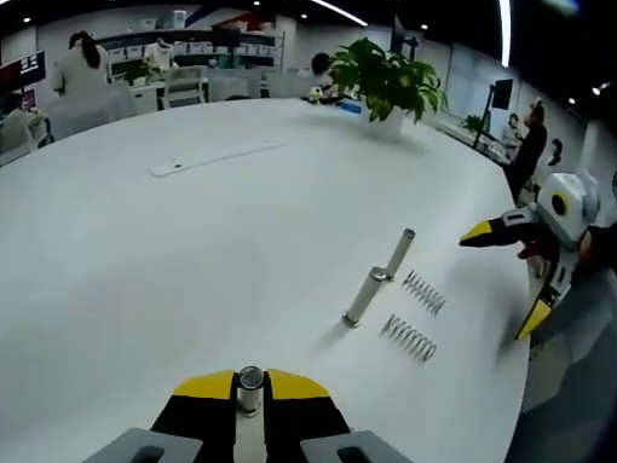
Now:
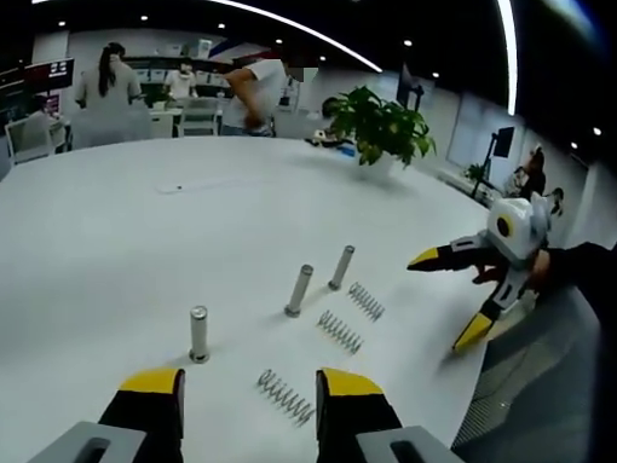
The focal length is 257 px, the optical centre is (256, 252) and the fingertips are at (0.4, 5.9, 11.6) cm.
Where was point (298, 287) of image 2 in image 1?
[363, 293]
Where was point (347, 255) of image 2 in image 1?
[406, 241]
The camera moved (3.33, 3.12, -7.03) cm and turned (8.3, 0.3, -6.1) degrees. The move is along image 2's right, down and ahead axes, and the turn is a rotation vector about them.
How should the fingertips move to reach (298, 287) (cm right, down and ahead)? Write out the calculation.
Same point in image 1: (363, 293)
Lens distortion: too large to triangulate
Estimated depth: about 23.8 cm
Right of the camera = (x - centre x) * depth / focal length = (298 - 256) * 23.8 / 257 = 3.9 cm
Down from the camera = (y - centre y) * depth / focal length = (287 - 252) * 23.8 / 257 = 3.2 cm
Offset = (right, down, depth) - fingertips = (3.9, 3.2, 23.8) - (0.4, 5.9, 11.6) = (3.5, -2.7, 12.2) cm
Would closing now pinch that exact spot? no
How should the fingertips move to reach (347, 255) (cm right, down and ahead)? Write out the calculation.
Same point in image 1: (406, 241)
Lens distortion: too large to triangulate
Estimated depth: about 27.4 cm
Right of the camera: about 10.2 cm
Down from the camera: about 0.3 cm
Offset = (right, down, depth) - fingertips = (10.2, 0.3, 27.4) - (0.4, 5.9, 11.6) = (9.8, -5.6, 15.8) cm
Would closing now pinch that exact spot? no
